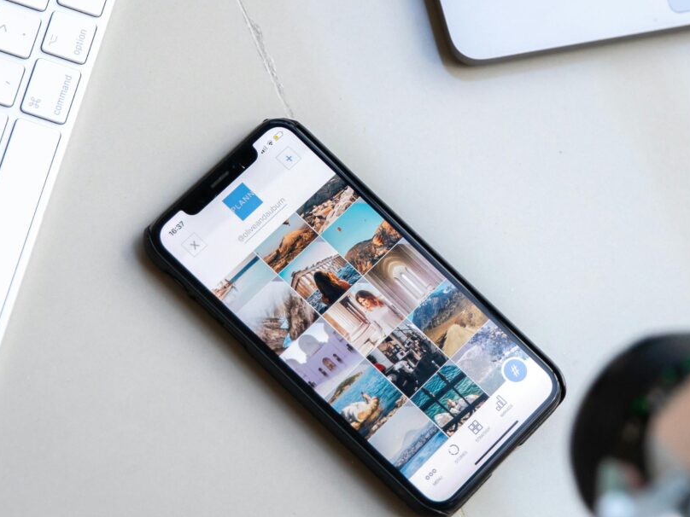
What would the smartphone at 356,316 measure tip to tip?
5.7 inches
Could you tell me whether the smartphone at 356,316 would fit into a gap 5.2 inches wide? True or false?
true
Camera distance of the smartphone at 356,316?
21.4 inches
